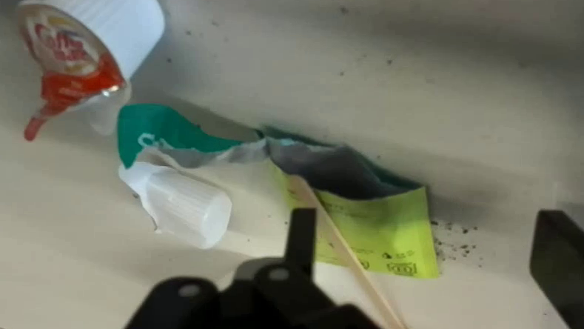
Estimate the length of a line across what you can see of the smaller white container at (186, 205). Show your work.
Real size: about 4.2 cm
Edge pixels: (129, 187), (227, 223)
Size in pixels = sqrt((227 - 129)^2 + (223 - 187)^2) = 104 px
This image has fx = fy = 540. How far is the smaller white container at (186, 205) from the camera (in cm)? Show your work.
Depth = focal length * real size / size in pixels = 540 * 4.2 / 104 = 21.8 cm
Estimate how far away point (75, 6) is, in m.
0.139
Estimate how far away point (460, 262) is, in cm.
21.0
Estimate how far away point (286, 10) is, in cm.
15.0
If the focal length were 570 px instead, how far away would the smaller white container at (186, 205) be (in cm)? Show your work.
Depth = focal length * real size / size in pixels = 570 * 4.2 / 104 = 23.0 cm
